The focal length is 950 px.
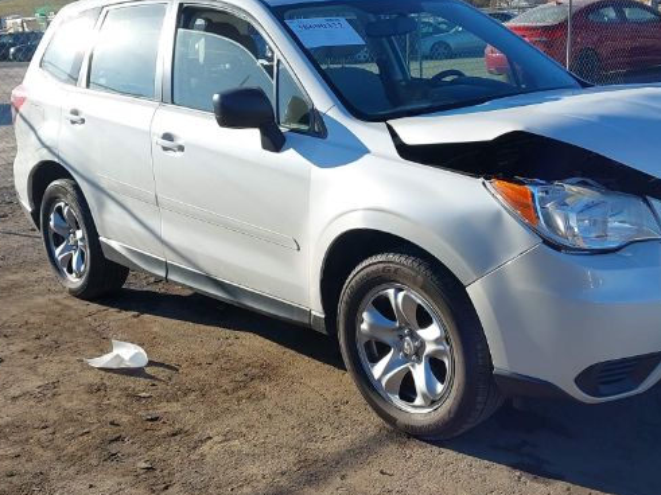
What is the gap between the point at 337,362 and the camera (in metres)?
4.91

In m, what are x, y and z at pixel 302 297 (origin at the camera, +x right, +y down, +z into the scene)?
(-0.13, 0.23, 4.34)

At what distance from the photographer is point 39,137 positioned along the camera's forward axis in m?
6.08

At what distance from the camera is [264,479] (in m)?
3.77

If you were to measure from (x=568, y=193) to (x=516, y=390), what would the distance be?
0.77m

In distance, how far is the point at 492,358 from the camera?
358 centimetres

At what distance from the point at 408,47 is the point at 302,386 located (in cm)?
179

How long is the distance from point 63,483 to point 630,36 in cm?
1506

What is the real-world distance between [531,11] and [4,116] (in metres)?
9.96

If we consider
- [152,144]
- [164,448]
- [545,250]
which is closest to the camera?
[545,250]

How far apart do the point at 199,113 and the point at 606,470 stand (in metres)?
2.60

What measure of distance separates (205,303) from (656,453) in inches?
124

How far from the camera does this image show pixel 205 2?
16.2 feet

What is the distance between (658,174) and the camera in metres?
3.38

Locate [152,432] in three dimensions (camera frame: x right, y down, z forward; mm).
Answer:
(-789, 823, 4283)

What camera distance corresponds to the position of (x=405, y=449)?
3.93 meters

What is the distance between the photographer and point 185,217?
4.93 metres

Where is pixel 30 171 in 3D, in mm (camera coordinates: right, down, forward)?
(-1954, -497, 6277)

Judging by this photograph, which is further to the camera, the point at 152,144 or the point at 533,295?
the point at 152,144

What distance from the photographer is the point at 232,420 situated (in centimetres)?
434

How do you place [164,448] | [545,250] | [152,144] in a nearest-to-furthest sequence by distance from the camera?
1. [545,250]
2. [164,448]
3. [152,144]

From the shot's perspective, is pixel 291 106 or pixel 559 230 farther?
pixel 291 106

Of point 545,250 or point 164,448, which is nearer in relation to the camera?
point 545,250
